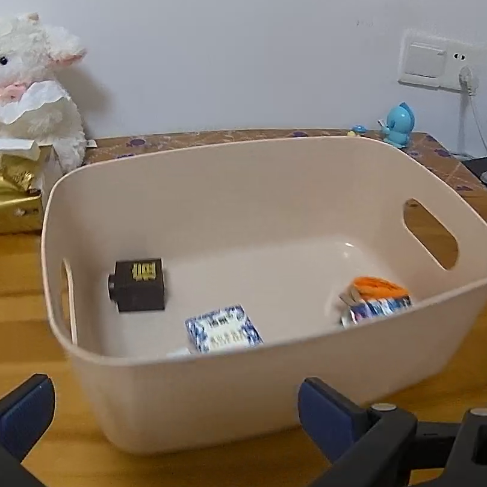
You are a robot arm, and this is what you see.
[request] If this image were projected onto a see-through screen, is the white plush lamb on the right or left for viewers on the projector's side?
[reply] left
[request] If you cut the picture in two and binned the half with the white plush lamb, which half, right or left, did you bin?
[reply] left
